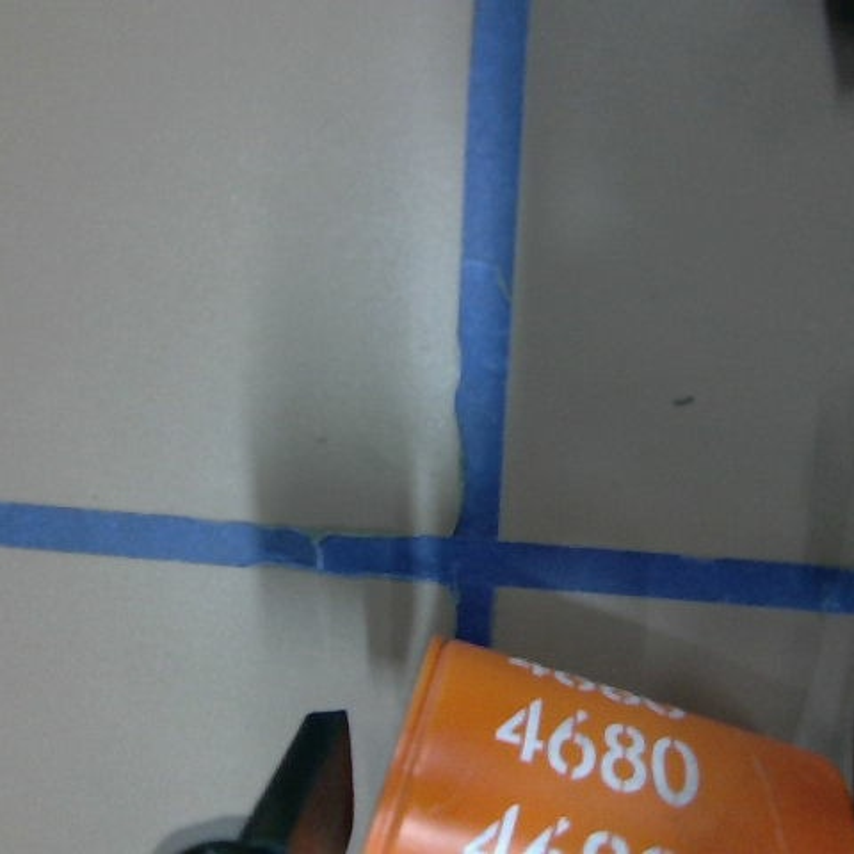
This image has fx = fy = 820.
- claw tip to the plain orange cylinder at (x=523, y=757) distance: 0.037 meters
